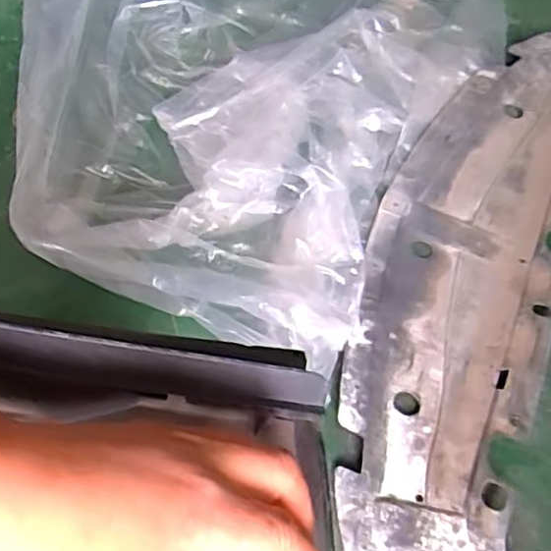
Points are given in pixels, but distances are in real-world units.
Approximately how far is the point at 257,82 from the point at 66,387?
0.97 metres

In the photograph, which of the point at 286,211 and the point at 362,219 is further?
the point at 362,219

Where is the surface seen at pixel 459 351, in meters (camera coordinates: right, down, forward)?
(0.265, 0.108, 1.022)

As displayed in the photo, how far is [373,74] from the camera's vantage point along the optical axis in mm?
1208

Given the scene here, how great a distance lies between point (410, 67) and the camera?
4.045 feet

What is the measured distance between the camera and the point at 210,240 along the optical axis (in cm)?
93.1

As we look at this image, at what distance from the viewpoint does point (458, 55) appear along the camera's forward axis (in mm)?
1288

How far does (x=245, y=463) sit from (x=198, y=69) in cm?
109.0

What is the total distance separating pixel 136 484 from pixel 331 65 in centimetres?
103.2

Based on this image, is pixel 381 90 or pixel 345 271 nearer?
pixel 345 271

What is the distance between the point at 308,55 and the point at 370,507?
775mm

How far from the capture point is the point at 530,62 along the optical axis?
1344mm

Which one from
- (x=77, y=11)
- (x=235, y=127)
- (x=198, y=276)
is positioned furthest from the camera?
(x=77, y=11)

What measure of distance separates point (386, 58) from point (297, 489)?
42.52 inches

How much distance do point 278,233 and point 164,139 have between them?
334mm

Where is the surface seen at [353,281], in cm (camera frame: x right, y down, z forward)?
(10.7, 0.6, 95.6)

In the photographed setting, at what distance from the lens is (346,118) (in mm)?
1155

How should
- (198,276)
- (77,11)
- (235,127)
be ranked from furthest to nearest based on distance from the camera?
1. (77,11)
2. (235,127)
3. (198,276)

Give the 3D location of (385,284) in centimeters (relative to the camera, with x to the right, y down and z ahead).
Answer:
(16.9, 1.1, 106.9)

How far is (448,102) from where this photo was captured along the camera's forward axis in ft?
4.13

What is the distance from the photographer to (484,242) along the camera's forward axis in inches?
44.70

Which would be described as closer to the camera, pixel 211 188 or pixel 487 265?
pixel 211 188

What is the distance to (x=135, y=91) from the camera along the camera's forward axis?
1.19 metres
